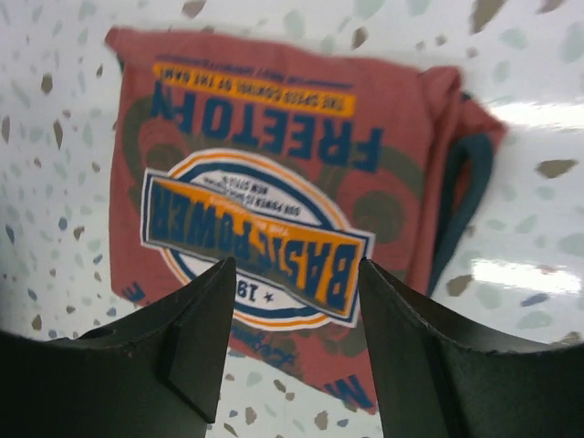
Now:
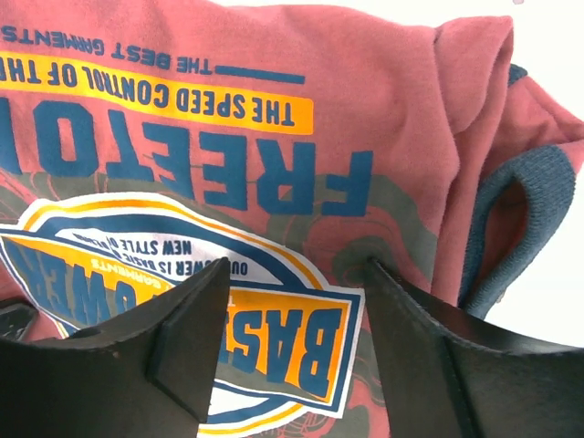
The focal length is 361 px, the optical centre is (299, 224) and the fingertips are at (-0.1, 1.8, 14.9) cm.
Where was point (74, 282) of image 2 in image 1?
[193, 214]
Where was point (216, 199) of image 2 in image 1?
[295, 152]
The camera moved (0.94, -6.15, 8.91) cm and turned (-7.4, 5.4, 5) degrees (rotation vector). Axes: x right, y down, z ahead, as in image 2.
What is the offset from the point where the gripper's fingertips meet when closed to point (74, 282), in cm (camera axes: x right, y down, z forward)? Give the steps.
Same point in image 1: (193, 214)
Lens distortion: small
With the camera's turn undone = (193, 214) rotated by (7.4, -5.4, -5) degrees = (151, 177)
Parallax in y = 177 - 282 = -105 px
Pixels from centre = 177 - 224 = -47 px
Depth = (focal length * move down - pixels from centre * move ahead) / parallax = (361 * (-6.15) - (-47) * 8.91) / (-105) = (-2220.15 - (-418.77)) / (-105) = -1801.38 / (-105) = 17.2 cm
Right of the camera ~ -10.9 cm
Down from the camera ~ 2.8 cm
From the fingertips = (right, down, depth) - fingertips = (-10.9, 2.8, 17.2) - (-0.1, 1.8, 14.9) = (-10.8, 1.0, 2.3) cm
Between the fingers? no
